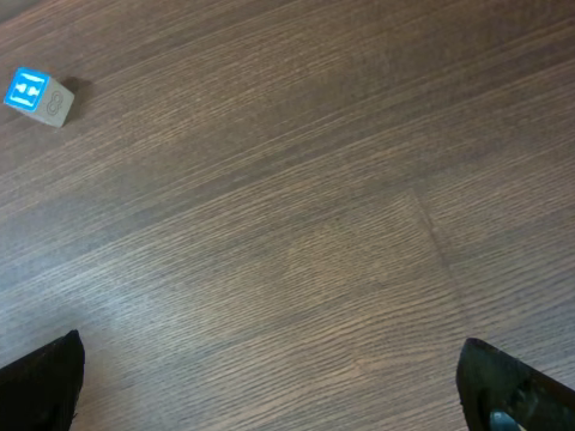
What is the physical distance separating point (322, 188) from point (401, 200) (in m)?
0.054

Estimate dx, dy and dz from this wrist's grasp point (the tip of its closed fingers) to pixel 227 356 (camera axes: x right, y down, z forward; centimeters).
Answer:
(-3.6, 5.9, 16.1)

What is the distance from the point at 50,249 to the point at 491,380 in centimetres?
30.0

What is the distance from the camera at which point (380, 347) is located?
0.812ft

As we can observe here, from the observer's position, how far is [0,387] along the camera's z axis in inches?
2.58

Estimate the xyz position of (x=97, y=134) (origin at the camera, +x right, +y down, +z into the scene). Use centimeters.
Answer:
(-15.1, -6.4, 30.0)

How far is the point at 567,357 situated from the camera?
0.774 feet

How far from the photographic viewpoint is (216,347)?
258 millimetres

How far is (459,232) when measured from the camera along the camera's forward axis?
25.6 cm

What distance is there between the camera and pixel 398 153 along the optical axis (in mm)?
271

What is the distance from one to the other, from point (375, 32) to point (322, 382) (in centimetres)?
25.0

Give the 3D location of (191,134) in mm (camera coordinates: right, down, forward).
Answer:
(-73, -61, 291)

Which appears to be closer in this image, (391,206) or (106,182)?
(391,206)

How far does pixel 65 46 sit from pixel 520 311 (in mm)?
397

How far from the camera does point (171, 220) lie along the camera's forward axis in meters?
0.279

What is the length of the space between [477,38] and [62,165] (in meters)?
0.326

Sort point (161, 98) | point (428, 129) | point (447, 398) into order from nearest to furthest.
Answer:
point (447, 398)
point (428, 129)
point (161, 98)

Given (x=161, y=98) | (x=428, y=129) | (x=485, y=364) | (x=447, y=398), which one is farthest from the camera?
(x=161, y=98)

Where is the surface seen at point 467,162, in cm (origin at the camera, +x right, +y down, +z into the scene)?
(12.0, -3.6, 26.5)

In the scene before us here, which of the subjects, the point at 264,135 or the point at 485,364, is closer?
the point at 485,364

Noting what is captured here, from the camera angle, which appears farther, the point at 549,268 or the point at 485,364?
the point at 549,268

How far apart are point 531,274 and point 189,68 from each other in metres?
0.281

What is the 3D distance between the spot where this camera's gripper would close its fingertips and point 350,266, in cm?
17.1

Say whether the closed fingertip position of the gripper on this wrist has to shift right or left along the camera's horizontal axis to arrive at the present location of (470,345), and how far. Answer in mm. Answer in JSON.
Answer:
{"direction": "right", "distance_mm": 47}

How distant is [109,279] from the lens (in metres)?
0.275

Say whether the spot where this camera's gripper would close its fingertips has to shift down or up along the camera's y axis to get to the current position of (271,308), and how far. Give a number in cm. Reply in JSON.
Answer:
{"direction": "down", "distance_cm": 2.7}

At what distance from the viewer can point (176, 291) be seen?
0.881ft
